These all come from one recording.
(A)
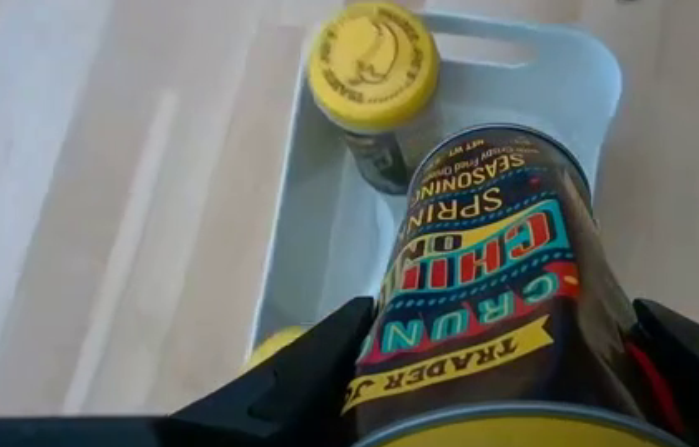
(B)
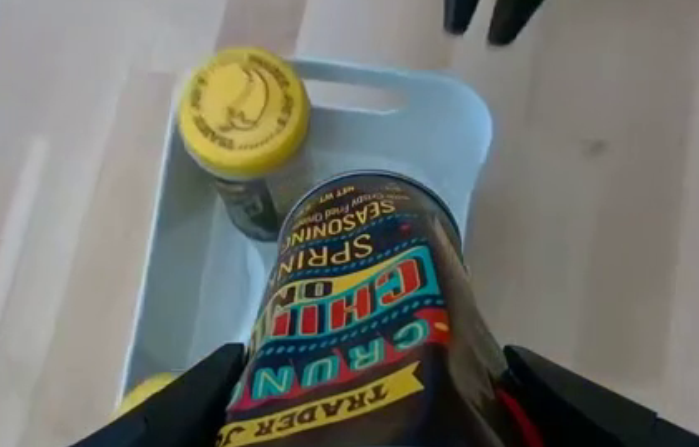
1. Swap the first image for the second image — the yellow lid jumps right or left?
left
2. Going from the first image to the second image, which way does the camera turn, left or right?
right
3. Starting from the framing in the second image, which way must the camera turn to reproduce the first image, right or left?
left
